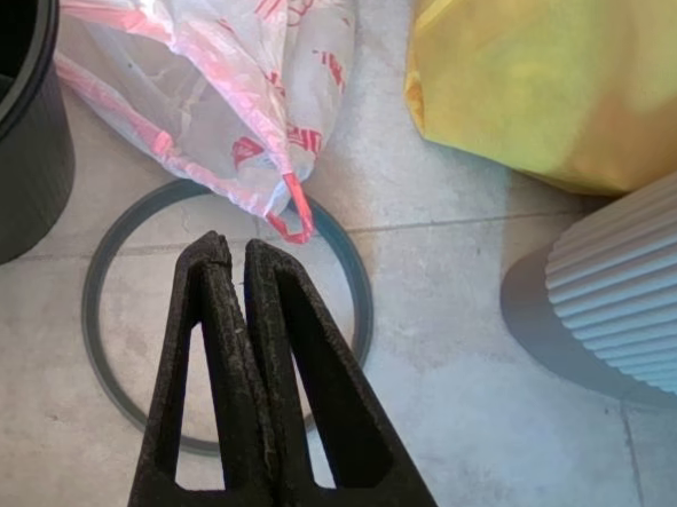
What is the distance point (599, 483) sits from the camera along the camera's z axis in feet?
2.265

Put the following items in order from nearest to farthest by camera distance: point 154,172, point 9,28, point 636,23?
point 636,23 < point 9,28 < point 154,172

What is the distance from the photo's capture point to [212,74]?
19.44 inches

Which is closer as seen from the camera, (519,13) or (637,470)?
(519,13)

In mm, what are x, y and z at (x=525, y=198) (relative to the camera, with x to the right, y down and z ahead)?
(165, -50, 732)

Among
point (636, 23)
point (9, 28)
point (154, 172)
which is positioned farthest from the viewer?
point (154, 172)

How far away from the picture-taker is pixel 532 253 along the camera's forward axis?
687mm

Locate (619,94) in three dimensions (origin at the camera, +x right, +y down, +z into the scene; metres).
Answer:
(0.181, -0.105, 0.545)

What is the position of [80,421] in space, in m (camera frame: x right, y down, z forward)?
(-0.223, 0.146, 0.610)

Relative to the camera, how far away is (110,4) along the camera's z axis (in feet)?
1.742

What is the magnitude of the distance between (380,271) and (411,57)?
0.200 metres

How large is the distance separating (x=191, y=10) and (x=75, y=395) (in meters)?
0.333

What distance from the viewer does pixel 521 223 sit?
2.384 ft

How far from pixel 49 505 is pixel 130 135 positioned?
13.11 inches

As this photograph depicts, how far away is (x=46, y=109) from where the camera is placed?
462mm

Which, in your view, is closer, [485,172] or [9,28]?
[9,28]

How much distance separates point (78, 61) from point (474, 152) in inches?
13.98

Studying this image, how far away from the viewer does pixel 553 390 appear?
2.308ft

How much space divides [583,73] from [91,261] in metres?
0.417

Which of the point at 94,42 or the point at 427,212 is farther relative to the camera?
the point at 427,212

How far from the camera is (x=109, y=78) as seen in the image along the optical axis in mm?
630

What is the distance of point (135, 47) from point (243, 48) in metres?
0.118

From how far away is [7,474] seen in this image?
589mm
